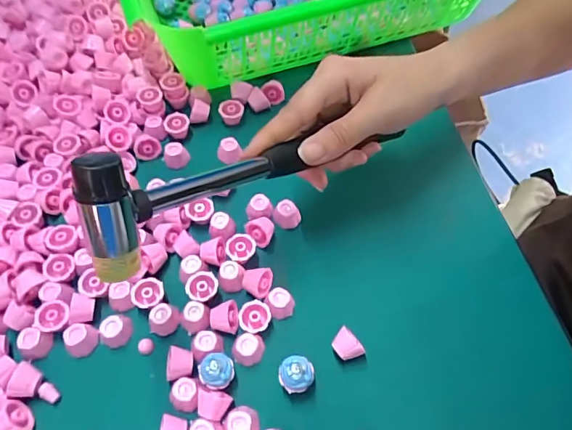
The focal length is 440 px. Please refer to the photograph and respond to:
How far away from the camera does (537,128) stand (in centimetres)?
131.4

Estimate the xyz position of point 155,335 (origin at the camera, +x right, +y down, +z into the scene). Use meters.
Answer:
(-0.085, 0.079, 0.290)

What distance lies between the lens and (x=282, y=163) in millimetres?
264

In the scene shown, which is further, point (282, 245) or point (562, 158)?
point (562, 158)

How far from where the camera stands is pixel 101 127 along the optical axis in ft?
1.182

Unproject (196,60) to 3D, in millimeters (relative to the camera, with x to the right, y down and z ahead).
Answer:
(-71, -123, 352)

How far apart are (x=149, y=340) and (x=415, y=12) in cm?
36.1

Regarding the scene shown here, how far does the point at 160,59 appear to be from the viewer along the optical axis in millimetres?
389

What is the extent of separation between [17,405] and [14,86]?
9.88 inches

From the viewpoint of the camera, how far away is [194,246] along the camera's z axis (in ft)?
1.010

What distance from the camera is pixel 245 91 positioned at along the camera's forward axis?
1.262ft

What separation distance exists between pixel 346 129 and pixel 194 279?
14.0 centimetres

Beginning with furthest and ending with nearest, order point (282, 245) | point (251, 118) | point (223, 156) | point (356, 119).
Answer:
point (251, 118) → point (223, 156) → point (282, 245) → point (356, 119)

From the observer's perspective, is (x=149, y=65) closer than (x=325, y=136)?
No

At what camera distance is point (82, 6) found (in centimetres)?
41.5

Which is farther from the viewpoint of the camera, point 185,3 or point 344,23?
point 185,3

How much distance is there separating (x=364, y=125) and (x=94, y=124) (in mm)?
233

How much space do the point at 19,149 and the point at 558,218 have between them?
1.458 ft

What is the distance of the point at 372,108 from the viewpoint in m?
0.262

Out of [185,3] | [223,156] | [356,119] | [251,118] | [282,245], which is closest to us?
[356,119]

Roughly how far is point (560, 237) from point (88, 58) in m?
0.418

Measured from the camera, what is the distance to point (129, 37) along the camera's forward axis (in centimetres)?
39.2

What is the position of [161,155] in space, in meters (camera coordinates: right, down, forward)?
(-0.103, -0.049, 0.366)
